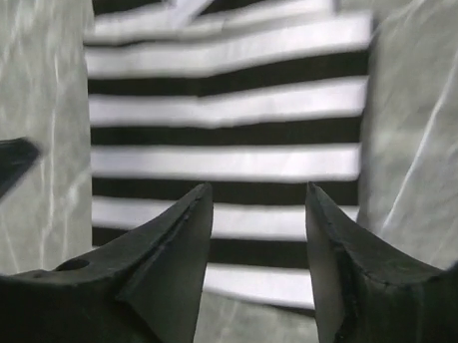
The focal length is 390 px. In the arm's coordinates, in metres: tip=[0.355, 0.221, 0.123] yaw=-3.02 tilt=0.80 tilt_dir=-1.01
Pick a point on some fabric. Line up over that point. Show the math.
Fabric: pixel (233, 89)
Where the gripper would land: (336, 148)
Gap right in the image ~ -0.071 m
Gap up in the image ~ 0.036 m
Image right, in the arm's axes = (cos(yaw), sin(yaw)) = (cos(-3.02), sin(-3.02)) = (-0.993, -0.121)
Image up, in the arm's axes = (-sin(yaw), cos(yaw)) = (0.121, -0.993)
Move = gap right * image right + gap up * image up = -0.071 * (-0.993, -0.121) + 0.036 * (0.121, -0.993) = (0.075, -0.027) m
New position = tip + move = (0.355, 0.221) + (0.075, -0.027) = (0.430, 0.194) m
Length of the move = sqrt(0.075**2 + (-0.027)**2) = 0.080 m
Lined up already (within 0.02 m)? 0.080 >= 0.02, so no
